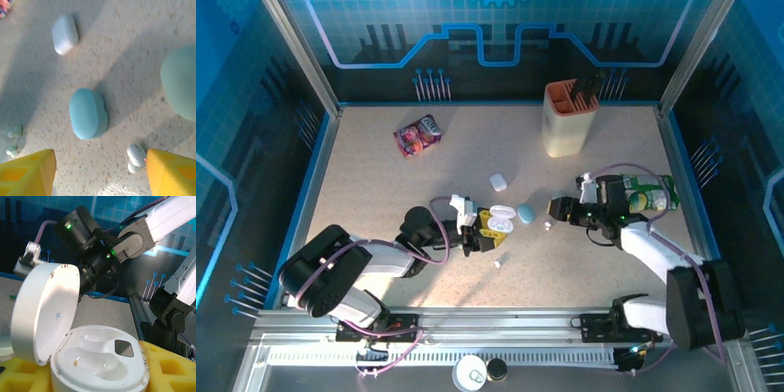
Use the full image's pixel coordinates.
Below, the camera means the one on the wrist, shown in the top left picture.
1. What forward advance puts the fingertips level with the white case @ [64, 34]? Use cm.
18.3 centimeters
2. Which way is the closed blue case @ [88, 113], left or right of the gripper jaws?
left
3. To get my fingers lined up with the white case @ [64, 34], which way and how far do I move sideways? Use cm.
left: 5.0 centimeters
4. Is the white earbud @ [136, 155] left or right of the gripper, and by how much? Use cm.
right: 3.3 centimeters
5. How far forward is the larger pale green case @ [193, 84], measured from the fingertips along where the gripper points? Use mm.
44 millimeters
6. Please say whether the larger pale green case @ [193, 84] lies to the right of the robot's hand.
yes
